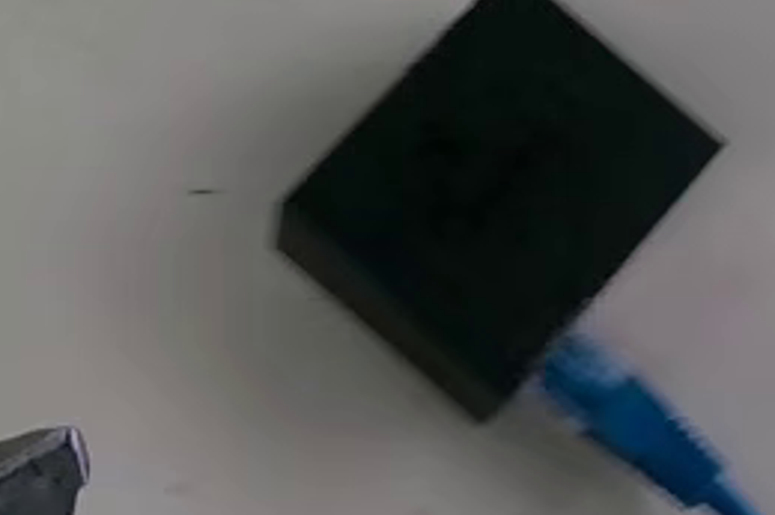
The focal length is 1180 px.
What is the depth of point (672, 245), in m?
0.196
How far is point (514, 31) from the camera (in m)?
0.184
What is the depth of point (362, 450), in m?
0.183
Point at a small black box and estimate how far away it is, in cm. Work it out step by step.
Location: (478, 206)
Edges: (374, 326), (611, 51)
Apparent size = √((611 − 374)² + (326 − 51)²) = 363 px
Real size ≈ 5.8 cm
Distance = focal length × real size / apparent size = 1180 × 5.8 / 363 = 18.9 cm
